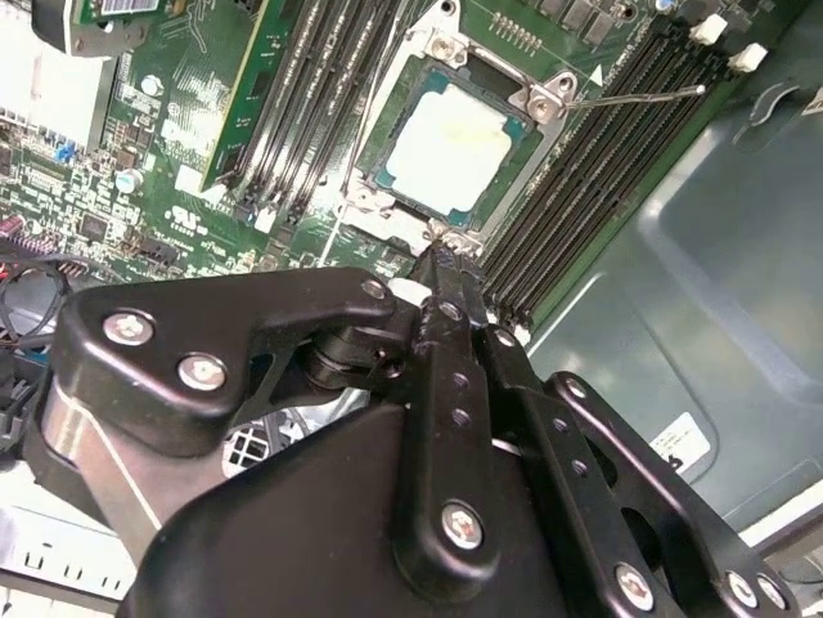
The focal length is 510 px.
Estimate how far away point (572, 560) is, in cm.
6.9
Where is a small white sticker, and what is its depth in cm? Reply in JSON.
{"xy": [682, 444], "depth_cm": 16.3}
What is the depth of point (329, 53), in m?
0.20
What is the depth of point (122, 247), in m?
0.25
